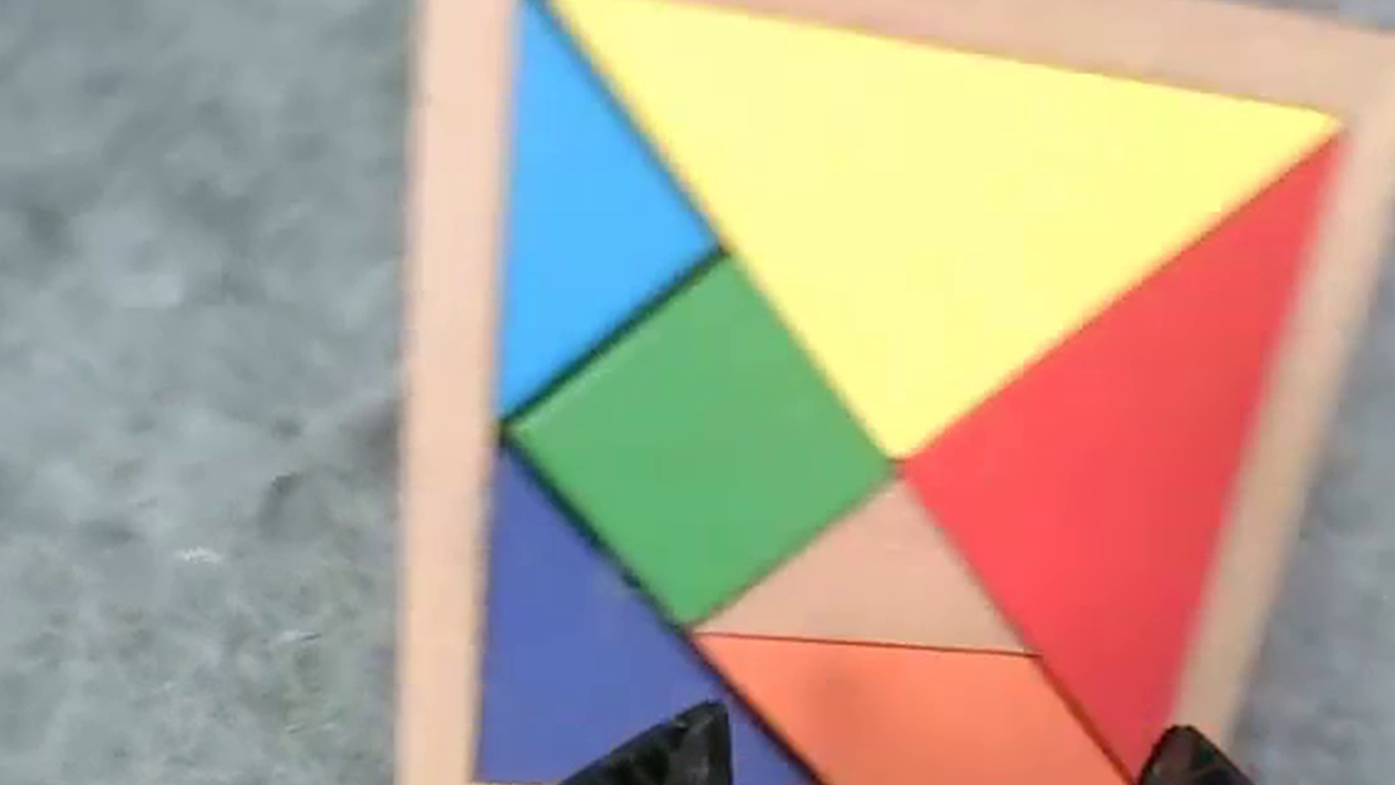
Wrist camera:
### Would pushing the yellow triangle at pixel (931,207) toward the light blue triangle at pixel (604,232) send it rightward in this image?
no

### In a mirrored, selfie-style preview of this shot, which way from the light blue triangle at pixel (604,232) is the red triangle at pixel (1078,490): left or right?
left

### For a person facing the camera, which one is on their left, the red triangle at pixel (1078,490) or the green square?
the red triangle

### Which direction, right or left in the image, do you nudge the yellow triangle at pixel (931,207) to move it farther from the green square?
right

